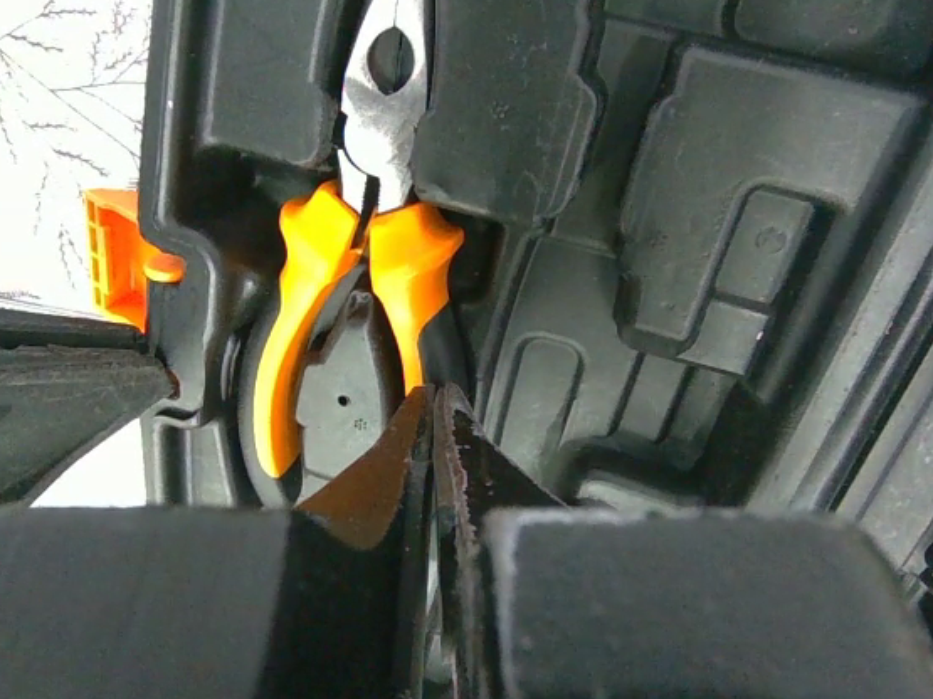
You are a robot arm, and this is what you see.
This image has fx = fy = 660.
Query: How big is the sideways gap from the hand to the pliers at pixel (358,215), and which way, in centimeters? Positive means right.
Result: -1.6
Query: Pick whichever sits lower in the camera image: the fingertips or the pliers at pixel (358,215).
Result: the fingertips
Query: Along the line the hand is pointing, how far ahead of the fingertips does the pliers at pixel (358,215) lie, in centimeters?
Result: 2.6
